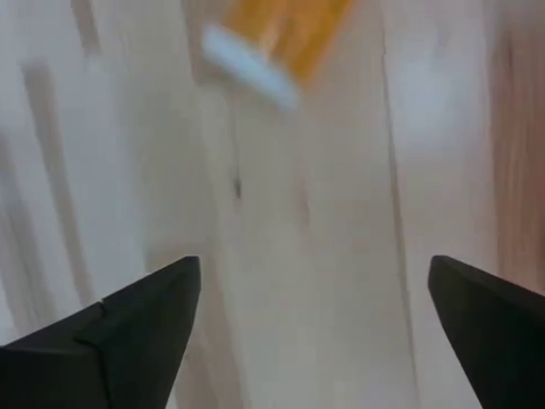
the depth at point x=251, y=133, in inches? 7.0in.
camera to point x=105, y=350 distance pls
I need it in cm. 6.1cm.
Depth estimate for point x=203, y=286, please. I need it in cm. 19.5cm.
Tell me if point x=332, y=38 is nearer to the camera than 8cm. No.
